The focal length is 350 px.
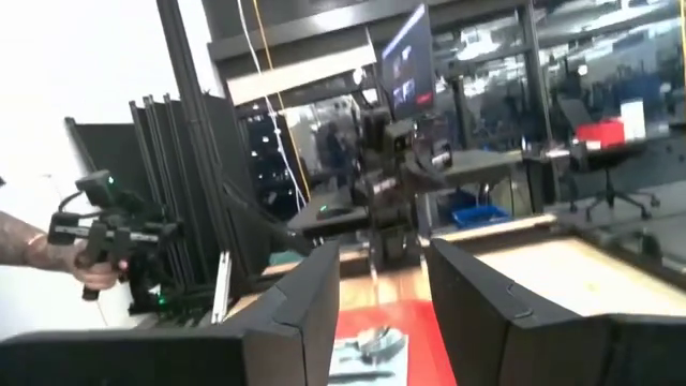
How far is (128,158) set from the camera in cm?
222.6

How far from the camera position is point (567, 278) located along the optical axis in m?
0.553

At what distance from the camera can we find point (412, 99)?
145.1cm

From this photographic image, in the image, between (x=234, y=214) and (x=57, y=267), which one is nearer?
(x=57, y=267)

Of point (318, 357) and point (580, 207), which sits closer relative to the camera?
point (318, 357)

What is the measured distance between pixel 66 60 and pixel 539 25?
12.356 ft

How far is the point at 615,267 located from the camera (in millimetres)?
553

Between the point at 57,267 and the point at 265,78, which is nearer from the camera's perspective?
the point at 57,267

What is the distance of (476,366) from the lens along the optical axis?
0.238 ft

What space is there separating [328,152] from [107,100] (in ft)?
5.993

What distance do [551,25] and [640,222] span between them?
6.361 feet

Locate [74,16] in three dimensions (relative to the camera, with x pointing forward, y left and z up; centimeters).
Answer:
(208.8, 167.0, 107.6)

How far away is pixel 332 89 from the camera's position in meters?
3.335

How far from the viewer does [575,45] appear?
3.266 metres

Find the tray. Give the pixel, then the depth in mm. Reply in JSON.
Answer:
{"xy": [413, 343], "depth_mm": 466}

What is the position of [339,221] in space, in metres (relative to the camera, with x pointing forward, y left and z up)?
(1.092, 0.033, -0.085)

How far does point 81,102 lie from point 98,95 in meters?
0.129

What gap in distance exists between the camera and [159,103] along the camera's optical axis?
2050 mm
